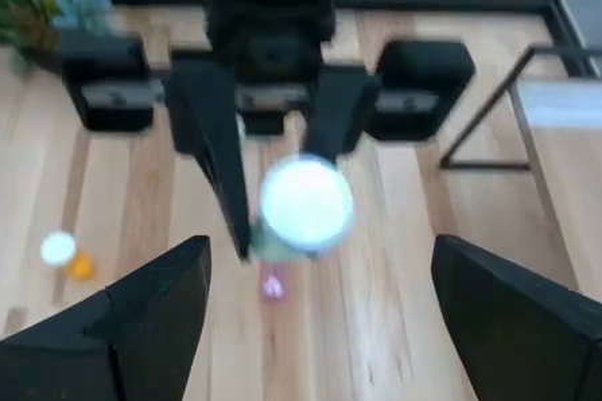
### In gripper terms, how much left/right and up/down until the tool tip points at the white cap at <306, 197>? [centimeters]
0 centimeters left and 1 centimeter up

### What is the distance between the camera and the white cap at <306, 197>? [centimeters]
Around 12 centimeters

